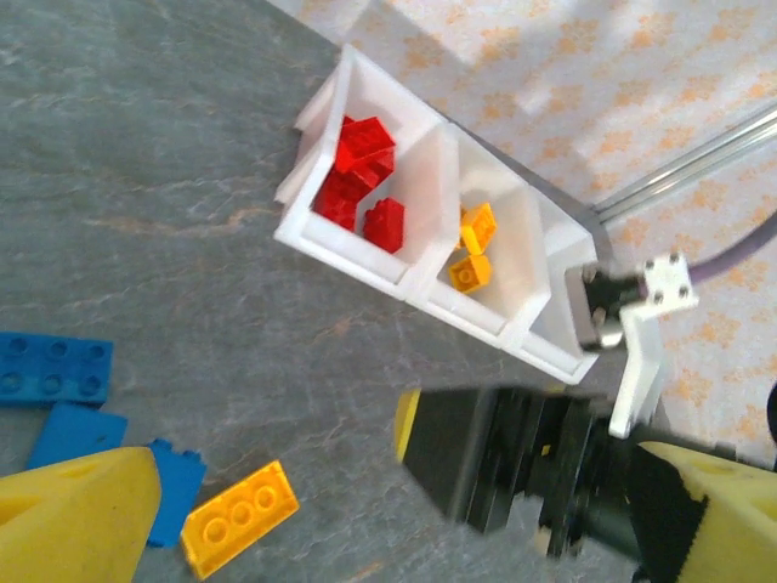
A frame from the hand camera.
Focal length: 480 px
**Question:** Could you estimate how far the blue block at (46,371) is from the fingertips of the gripper?
1: 17.7 inches 2: 83.1 inches 3: 38.3 inches 4: 8.2 inches
**Answer:** 4

**Question:** The blue brick at (77,431) right of the gripper?
1: No 2: Yes
**Answer:** 1

**Question:** Tell me how to nudge the arm so it's aiming right at the yellow-orange lego at (251,507).
1: left: 3.0 inches, down: 6.0 inches 2: left: 3.0 inches, up: 6.0 inches 3: right: 3.0 inches, down: 6.0 inches 4: right: 3.0 inches, up: 6.0 inches
**Answer:** 1

**Question:** The yellow-orange lego at (251,507): how far in front of the fingers, along the direction the hand points?
1: 8.9 inches 2: 4.6 inches 3: 2.4 inches
**Answer:** 2

